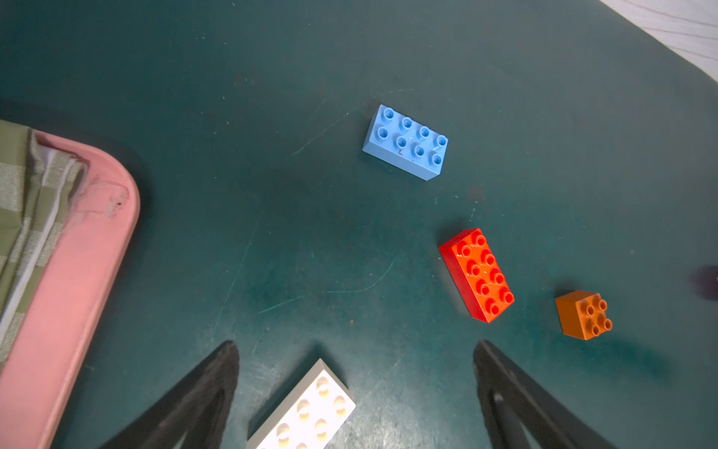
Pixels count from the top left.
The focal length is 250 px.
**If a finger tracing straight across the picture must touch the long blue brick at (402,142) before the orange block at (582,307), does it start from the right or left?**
left

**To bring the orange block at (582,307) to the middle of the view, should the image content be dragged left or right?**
left

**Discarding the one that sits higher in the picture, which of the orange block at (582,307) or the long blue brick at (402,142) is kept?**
the orange block

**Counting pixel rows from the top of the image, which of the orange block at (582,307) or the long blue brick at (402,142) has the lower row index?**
the long blue brick

